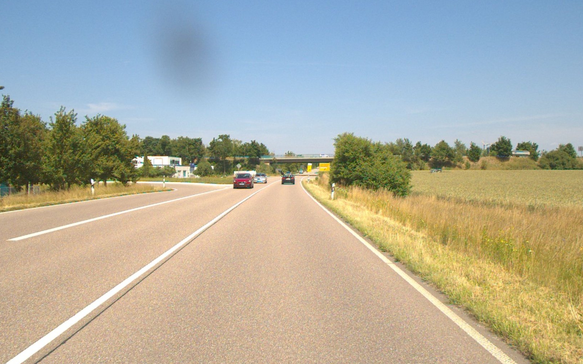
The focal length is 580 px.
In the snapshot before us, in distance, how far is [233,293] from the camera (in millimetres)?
7341

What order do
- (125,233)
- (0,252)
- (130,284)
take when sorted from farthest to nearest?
1. (125,233)
2. (0,252)
3. (130,284)

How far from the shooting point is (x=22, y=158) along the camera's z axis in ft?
112

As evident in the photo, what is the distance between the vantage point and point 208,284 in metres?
7.96

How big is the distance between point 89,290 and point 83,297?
0.41m

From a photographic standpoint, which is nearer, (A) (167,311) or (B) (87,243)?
(A) (167,311)

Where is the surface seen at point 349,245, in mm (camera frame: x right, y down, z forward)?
(1236, 1291, 12345)

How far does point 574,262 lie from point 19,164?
98.0 feet

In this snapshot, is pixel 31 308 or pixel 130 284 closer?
pixel 31 308

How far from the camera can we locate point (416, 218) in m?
19.3

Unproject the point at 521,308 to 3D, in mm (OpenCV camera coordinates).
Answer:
(2560, 1348, 6493)

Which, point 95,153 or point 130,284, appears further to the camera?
point 95,153

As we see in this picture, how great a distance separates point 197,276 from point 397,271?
10.2ft

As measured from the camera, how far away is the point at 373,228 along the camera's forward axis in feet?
49.3

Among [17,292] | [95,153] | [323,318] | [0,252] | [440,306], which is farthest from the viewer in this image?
[95,153]

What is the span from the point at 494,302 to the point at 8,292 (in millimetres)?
5910

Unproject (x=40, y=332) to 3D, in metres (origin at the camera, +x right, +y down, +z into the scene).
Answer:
(-2.39, 1.36, 5.55)

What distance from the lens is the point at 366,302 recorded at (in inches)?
273

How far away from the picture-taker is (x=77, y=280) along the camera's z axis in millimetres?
8194

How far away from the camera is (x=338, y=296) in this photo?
24.0 feet

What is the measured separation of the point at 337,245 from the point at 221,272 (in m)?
3.98

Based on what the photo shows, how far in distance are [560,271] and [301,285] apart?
4.36 metres

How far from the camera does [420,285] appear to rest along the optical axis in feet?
26.3
